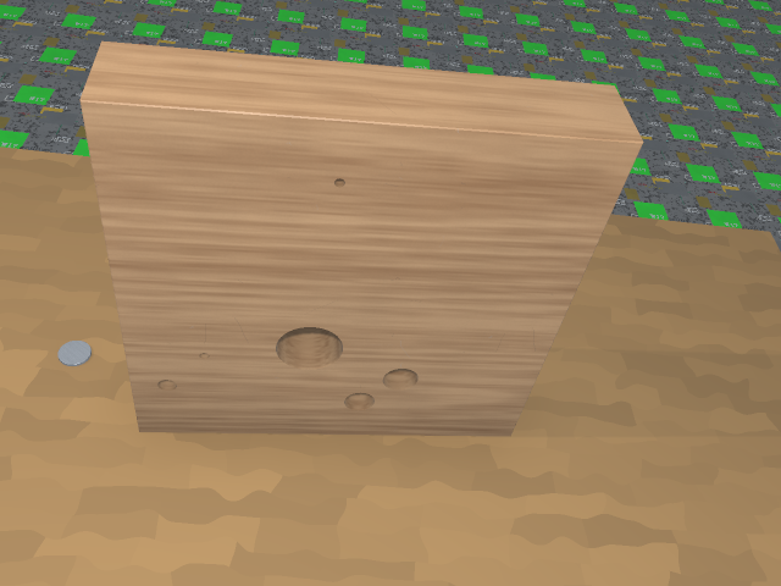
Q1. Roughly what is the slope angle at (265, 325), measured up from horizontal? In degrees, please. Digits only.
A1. 90

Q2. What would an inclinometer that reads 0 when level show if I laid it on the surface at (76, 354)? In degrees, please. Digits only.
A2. 0

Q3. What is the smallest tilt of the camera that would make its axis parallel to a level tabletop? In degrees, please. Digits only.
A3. 45

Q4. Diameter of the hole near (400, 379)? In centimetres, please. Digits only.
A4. 1.9

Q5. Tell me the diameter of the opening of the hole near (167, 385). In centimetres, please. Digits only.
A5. 0.9

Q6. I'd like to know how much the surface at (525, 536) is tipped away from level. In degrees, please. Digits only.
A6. 0

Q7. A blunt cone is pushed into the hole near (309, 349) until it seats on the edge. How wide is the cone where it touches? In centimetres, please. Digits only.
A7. 3.3

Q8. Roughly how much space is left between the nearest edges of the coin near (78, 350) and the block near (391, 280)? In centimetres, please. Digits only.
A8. 3.7

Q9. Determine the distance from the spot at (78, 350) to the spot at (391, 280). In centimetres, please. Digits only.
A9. 21.5

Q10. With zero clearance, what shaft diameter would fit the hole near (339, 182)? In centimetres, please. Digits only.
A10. 0.4

